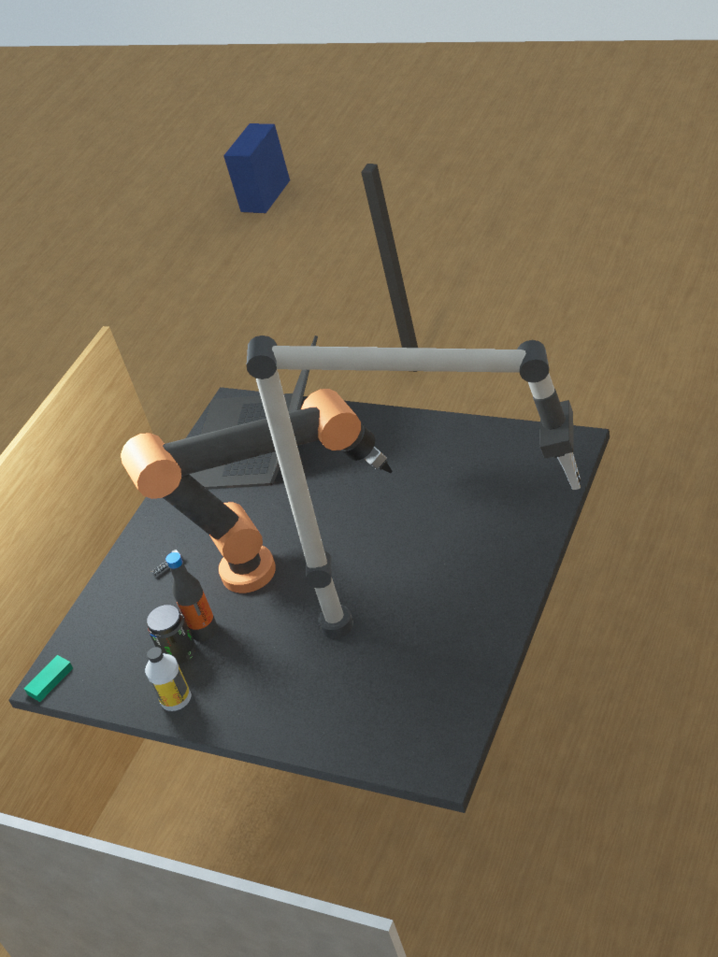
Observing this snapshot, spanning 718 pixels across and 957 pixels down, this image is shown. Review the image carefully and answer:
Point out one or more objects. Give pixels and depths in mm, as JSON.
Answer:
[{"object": "bottle", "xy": [192, 600], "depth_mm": 2843}, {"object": "jar", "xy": [171, 633], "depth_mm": 2828}]

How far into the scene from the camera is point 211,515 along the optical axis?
9.385 ft

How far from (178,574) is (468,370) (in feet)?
2.559

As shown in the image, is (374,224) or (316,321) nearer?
(374,224)

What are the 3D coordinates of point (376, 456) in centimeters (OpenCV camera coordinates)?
(3.7, -4.7, 295.1)

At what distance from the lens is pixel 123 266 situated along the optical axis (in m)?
5.912

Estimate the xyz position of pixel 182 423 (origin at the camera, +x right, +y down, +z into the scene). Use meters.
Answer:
(-0.646, -0.200, 5.033)

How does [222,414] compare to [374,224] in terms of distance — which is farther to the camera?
[374,224]

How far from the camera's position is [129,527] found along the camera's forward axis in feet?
10.635

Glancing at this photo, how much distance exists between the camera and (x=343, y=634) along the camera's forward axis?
9.343 feet

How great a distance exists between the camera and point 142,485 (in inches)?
106.95

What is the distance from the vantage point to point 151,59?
7.398m

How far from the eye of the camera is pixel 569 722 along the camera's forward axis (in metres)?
3.729

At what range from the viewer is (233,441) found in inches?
109.94

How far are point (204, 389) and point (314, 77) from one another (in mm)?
2400

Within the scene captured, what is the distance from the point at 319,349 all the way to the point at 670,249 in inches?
123.33

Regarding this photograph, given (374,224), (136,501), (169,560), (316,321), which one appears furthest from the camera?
(316,321)

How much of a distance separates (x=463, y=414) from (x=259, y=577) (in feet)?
2.190
